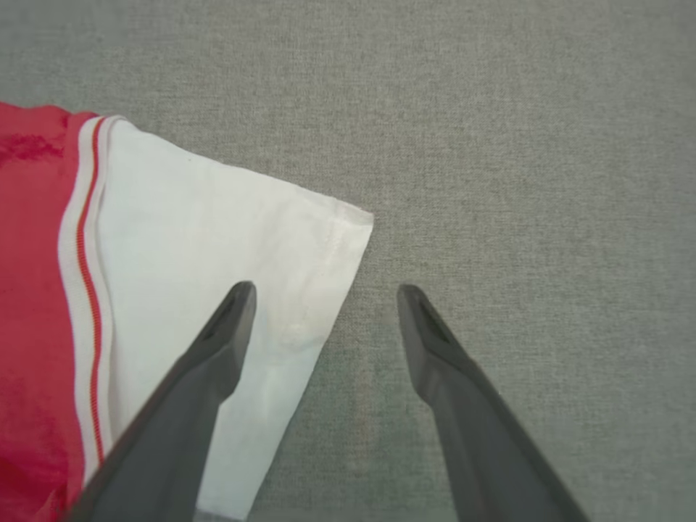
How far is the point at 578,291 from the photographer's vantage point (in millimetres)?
159

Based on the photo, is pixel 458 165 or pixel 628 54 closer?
pixel 458 165

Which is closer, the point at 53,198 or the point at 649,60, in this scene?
the point at 53,198

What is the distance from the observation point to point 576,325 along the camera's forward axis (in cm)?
15.6

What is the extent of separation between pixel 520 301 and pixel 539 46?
5.23 inches

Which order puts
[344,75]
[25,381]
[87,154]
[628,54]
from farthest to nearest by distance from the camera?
1. [628,54]
2. [344,75]
3. [87,154]
4. [25,381]

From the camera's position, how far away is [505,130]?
172 mm

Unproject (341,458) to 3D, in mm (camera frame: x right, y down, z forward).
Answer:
(-2, 76, 136)

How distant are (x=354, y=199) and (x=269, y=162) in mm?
42

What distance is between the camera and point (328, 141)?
0.16m

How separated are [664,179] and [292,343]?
189 mm

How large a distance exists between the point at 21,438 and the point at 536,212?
22.5 cm

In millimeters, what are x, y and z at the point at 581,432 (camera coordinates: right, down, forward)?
(93, 69, 148)

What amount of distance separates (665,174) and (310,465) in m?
0.21

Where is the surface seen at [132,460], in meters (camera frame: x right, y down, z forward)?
(-0.033, 0.031, 0.050)

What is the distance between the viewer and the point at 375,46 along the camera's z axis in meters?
0.18

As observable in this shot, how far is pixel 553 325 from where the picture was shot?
0.506 ft

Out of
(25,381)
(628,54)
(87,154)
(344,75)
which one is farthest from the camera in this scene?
(628,54)

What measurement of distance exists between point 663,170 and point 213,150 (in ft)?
0.69

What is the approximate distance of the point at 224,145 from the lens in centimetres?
15.7

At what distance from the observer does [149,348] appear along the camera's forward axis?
0.13 m

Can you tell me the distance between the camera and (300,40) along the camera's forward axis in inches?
6.87

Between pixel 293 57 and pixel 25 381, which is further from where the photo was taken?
pixel 293 57
